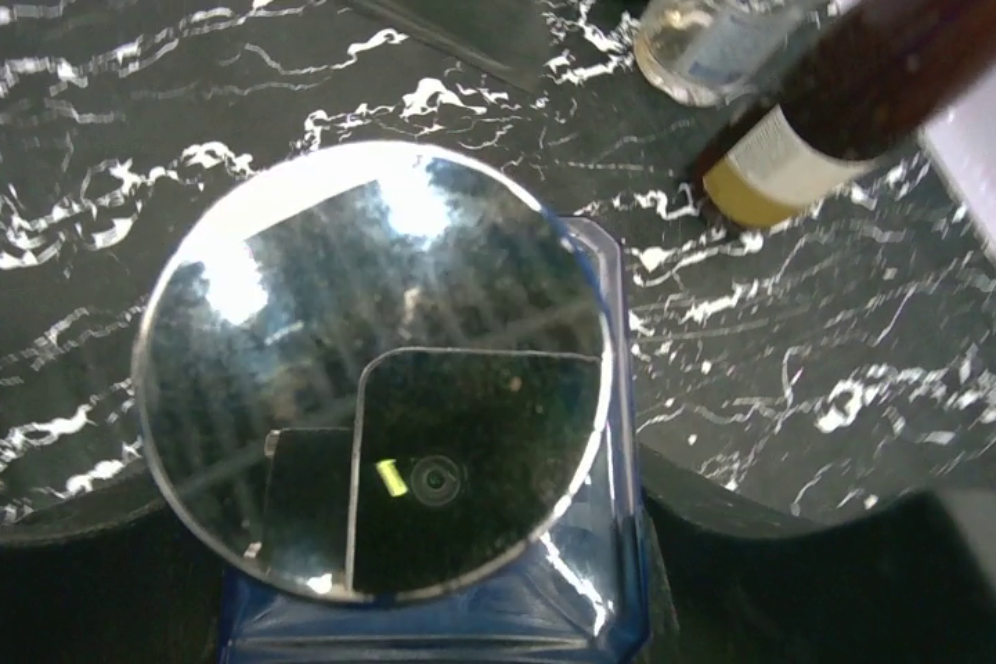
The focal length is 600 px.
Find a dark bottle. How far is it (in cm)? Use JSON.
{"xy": [905, 51], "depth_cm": 26.1}
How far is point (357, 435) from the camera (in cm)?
7.5
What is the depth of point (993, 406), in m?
0.41
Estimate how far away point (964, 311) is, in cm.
42.7
